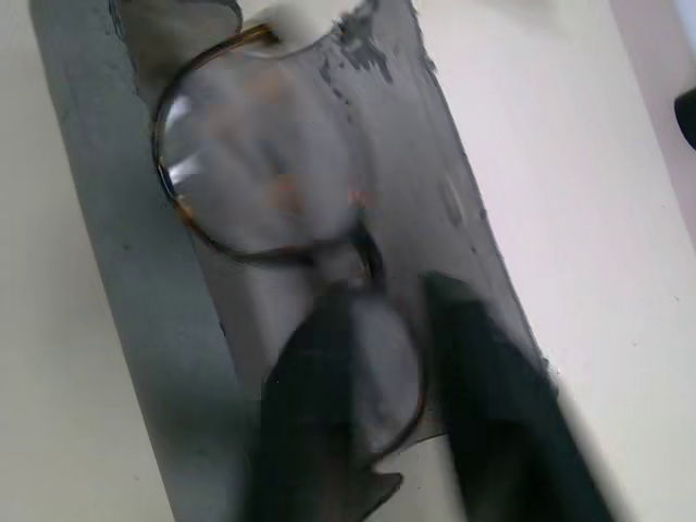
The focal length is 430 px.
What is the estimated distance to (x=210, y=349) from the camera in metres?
0.08

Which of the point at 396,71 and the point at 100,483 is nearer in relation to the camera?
the point at 100,483

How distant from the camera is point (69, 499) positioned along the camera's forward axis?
9.5 centimetres

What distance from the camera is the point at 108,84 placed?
3.48 inches

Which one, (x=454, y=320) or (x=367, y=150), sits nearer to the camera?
(x=454, y=320)

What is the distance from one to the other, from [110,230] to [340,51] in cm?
9.3

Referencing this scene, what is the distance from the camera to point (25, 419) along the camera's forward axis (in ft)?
0.31

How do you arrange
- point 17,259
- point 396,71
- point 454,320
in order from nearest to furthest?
point 454,320 < point 17,259 < point 396,71

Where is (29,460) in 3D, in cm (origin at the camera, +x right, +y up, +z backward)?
(-6.9, -4.4, -9.4)

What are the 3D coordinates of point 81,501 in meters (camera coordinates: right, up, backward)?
(-0.059, -0.055, -0.096)

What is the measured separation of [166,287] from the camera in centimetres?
8.3

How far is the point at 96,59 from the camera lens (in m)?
0.09

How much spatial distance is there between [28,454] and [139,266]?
5.2 centimetres

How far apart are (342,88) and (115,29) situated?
0.227 feet

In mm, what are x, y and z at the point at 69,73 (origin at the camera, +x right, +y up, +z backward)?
(-58, 39, -89)

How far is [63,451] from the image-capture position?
3.80 inches

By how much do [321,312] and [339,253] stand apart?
52 millimetres

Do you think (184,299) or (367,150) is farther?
(367,150)

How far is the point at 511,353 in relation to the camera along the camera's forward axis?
0.07 meters

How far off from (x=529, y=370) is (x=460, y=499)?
2.5 centimetres

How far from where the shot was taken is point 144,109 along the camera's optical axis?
88 millimetres

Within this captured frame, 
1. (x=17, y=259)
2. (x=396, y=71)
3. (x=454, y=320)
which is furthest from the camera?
(x=396, y=71)

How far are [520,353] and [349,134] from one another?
0.09 meters
